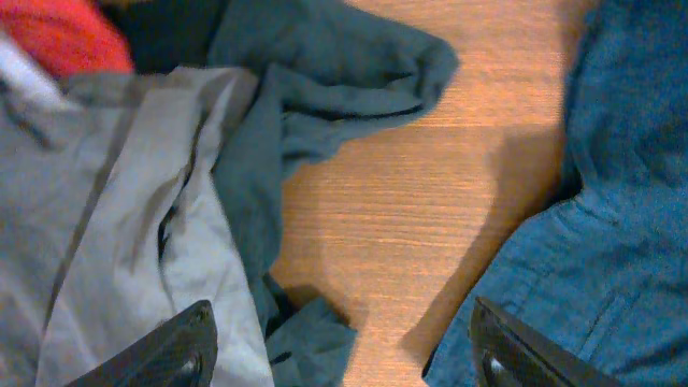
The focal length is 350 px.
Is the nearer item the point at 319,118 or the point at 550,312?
the point at 319,118

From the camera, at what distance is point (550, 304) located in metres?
0.28

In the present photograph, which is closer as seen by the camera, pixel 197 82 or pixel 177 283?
pixel 177 283

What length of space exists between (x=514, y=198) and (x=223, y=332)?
0.25 metres

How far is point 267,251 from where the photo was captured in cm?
29.3

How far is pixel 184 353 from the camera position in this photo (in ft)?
0.26

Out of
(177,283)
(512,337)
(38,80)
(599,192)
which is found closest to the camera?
(512,337)

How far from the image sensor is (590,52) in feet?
0.94

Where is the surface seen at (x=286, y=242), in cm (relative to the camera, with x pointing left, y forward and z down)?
(5.3, 31.5, 4.3)

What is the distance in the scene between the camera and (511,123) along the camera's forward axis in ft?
0.97

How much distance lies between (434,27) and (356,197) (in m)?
0.16

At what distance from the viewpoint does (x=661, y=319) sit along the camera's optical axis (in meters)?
0.27

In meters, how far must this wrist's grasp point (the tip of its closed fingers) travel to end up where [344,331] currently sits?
0.21

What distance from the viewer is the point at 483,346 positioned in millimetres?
87

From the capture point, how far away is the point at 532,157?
293 millimetres

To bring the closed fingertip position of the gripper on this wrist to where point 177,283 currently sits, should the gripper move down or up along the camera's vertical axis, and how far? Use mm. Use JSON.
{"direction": "down", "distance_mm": 28}

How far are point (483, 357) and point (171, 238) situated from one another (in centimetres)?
21.8

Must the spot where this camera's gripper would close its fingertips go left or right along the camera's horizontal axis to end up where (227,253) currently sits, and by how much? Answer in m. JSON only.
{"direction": "left", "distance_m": 0.081}

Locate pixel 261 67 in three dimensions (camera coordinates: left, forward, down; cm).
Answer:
(6.8, 28.2, -10.3)

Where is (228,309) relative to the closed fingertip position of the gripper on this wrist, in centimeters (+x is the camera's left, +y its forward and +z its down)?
(8.2, 15.1, 4.8)

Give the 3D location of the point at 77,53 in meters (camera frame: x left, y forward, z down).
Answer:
(0.238, 0.307, -0.125)

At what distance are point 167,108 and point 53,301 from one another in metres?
0.17

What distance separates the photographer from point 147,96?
0.851ft

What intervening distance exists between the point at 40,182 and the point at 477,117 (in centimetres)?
36.7

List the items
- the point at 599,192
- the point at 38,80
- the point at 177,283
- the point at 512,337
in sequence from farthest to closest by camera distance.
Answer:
the point at 38,80 → the point at 599,192 → the point at 177,283 → the point at 512,337

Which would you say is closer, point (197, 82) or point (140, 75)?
point (197, 82)

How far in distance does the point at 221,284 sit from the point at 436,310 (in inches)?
7.00
